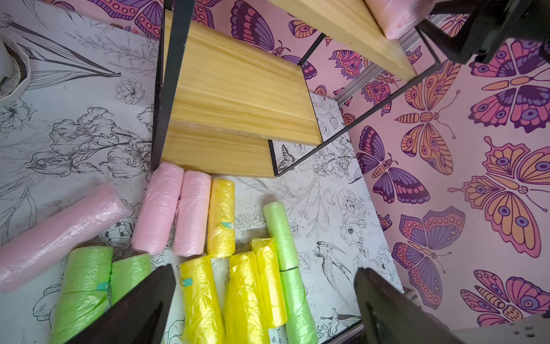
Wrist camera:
**Question:** In this frame rotated by 180 degrees, is the pink roll at (71, 232) to the right or left of the green roll at (273, 210)?
**Answer:** right

**Question:** If this image were split down the middle into two tiles, which tile would hold the pink roll at (71, 232), right or left?
**Answer:** left

**Question:** Would the pink roll at (71, 232) need a longer hook than the yellow roll at (264, 247) to pull it in to the camera?
**Answer:** no

